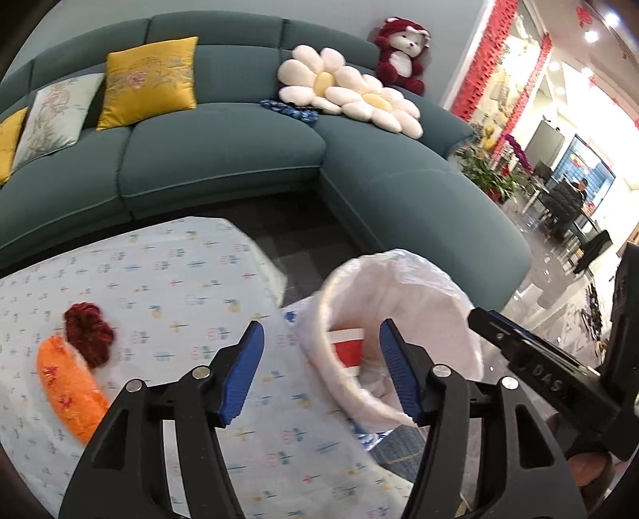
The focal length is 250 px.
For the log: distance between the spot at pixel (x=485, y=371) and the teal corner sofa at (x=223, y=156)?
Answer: 129.1 cm
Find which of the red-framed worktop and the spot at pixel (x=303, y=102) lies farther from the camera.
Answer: Not in view
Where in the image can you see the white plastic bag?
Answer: (x=436, y=304)
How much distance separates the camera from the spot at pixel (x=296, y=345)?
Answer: 26.7 cm
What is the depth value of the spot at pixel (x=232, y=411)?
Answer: 6.6 cm
